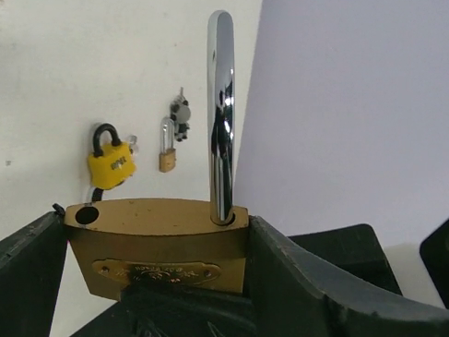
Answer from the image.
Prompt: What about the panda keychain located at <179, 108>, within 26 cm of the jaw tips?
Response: no

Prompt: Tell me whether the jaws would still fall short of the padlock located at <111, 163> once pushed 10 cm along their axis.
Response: yes

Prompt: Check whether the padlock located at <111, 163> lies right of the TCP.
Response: no

